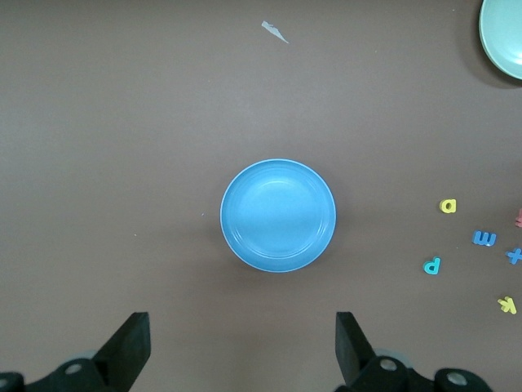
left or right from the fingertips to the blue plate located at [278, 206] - right
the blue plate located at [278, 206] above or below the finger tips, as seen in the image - above
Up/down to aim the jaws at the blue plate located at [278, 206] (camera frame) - up
